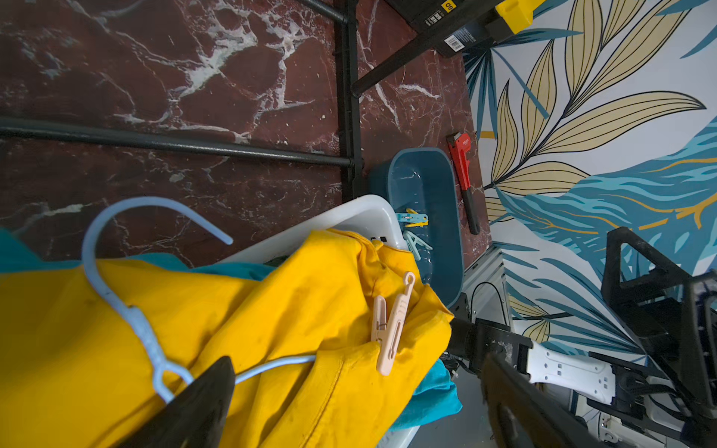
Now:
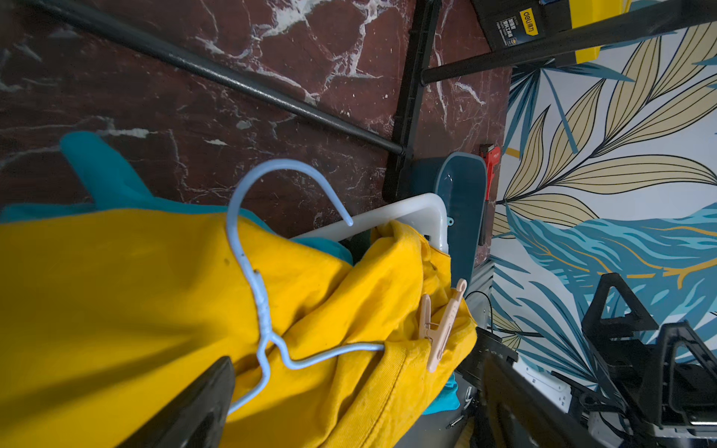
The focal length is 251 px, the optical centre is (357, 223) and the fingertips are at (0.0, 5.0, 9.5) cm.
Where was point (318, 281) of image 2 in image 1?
[210, 304]
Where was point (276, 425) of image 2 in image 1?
out of view
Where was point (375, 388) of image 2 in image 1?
[306, 401]
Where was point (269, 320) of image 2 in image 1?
[160, 350]
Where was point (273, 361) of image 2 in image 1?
[176, 390]
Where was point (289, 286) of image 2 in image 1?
[176, 314]
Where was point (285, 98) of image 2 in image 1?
[211, 144]
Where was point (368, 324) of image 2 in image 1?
[287, 337]
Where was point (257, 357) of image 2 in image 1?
[155, 389]
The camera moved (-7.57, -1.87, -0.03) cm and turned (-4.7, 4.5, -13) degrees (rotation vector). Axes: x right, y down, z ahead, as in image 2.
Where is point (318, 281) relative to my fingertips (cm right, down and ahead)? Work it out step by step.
In image 1: (210, 304)
Lens distortion: small
With the camera's turn undone = (210, 304) rotated by (4.7, -4.5, 13) degrees = (172, 247)
Shift in x = 172 - 318 = -146 px
Pixels from centre = 172 - 357 = -185 px
Depth = (focal length · move right - pixels from centre · move ahead) / shift = (251 · (-7.57) - (-185) · (-0.03)) / (-146) = (-1900.07 - 5.55) / (-146) = -1905.62 / (-146) = 13.1 cm
Right of the camera = (x - centre x) · depth / focal length = (318 - 357) · 13.1 / 251 = -2.0 cm
Down from the camera = (y - centre y) · depth / focal length = (281 - 223) · 13.1 / 251 = 3.0 cm
Offset = (right, down, depth) - fingertips = (-2.0, 3.0, 13.1) - (0.0, 5.0, 9.5) = (-2.0, -2.0, 3.6) cm
Between the fingers? no
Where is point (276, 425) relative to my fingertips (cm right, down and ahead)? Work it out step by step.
In image 1: out of view, so can't triangulate
Depth by eye ≈ 13.3 cm
Right of the camera ≈ -4.3 cm
Down from the camera ≈ 10.0 cm
Offset = (right, down, depth) - fingertips = (-4.3, 10.0, 13.3) - (0.0, 5.0, 9.5) = (-4.3, 5.0, 3.8) cm
Between the fingers? no
